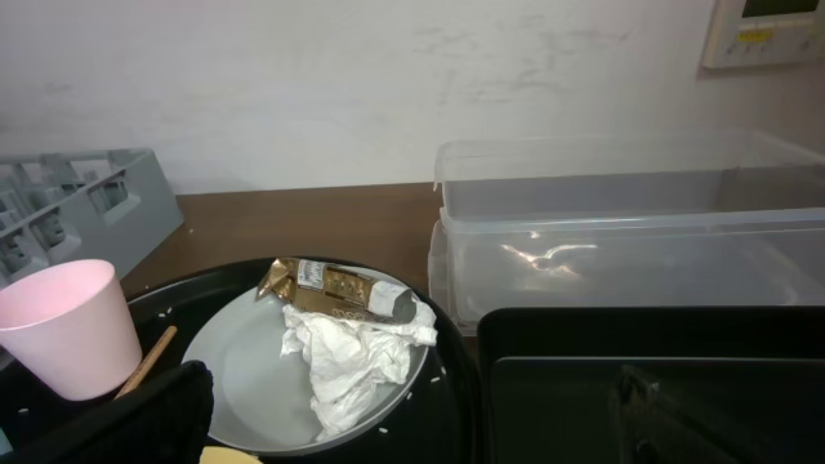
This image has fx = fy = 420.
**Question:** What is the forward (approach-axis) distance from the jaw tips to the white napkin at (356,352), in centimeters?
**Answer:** about 15.3 cm

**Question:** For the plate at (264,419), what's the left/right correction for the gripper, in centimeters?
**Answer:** 9.9 cm left

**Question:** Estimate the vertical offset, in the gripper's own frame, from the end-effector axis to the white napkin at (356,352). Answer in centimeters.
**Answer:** 12.3 cm down

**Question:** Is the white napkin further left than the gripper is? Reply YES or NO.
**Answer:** YES

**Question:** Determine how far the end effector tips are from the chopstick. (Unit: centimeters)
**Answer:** about 33.0 cm

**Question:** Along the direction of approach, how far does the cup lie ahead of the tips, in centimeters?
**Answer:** about 14.7 cm

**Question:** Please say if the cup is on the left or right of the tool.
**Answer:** left

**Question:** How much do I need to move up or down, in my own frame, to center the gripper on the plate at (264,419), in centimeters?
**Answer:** 16.4 cm down

